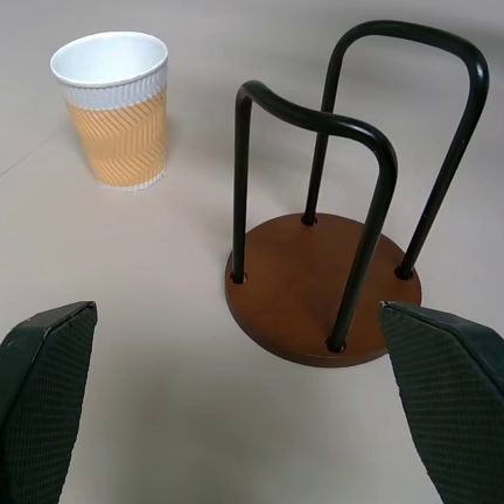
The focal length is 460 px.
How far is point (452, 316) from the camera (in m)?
0.085
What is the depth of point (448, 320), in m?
0.083
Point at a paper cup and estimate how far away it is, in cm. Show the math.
Pixel: (119, 119)
Opposite edges: (109, 33), (109, 186)
Size in the image = 186 − 33 = 153 px
Actual size ≈ 10.2 cm
Distance from the camera = focal length × actual size / size in the image = 460 × 10.2 / 153 = 30.7 cm
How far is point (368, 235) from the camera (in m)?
0.163
